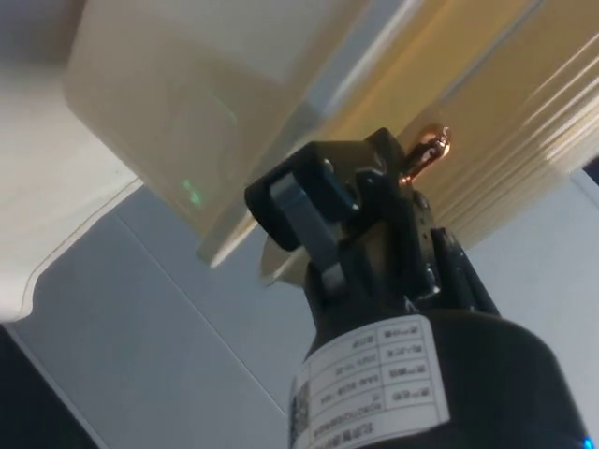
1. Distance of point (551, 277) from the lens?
121.7 cm
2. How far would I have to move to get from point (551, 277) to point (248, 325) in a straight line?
67.5 cm
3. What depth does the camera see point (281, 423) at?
133.4 cm
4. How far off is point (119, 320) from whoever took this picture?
138.8 cm
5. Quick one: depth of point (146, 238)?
135.6 cm
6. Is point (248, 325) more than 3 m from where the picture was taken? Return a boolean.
False
